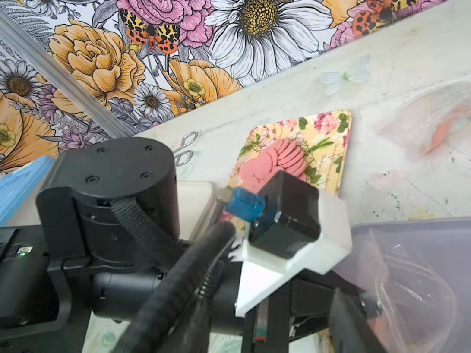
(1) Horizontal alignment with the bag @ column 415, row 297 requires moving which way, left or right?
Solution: Right
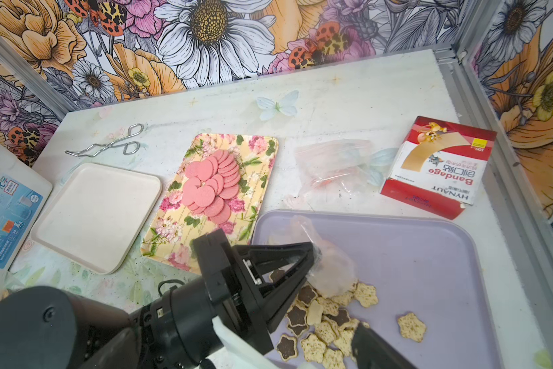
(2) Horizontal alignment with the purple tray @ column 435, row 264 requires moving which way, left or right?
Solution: Right
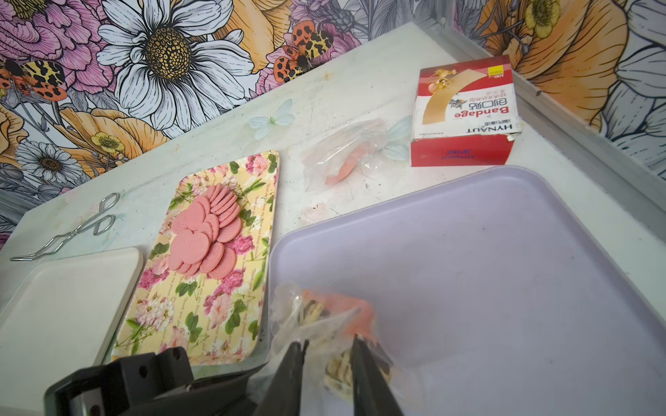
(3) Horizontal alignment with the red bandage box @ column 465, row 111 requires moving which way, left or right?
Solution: Right
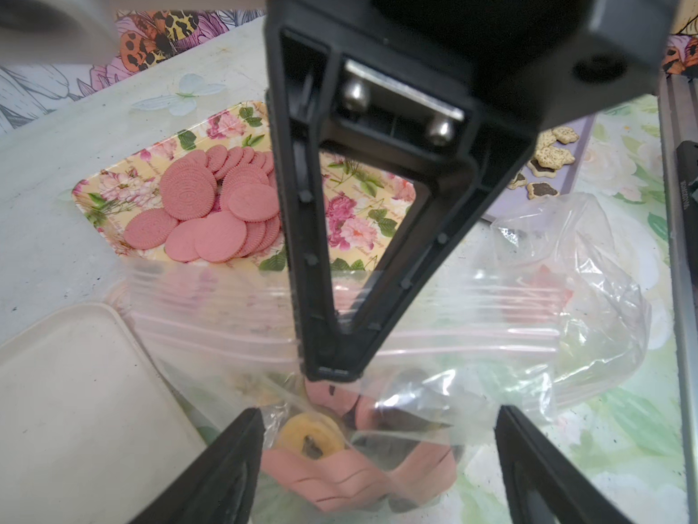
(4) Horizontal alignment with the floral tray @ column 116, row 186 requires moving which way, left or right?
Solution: Left
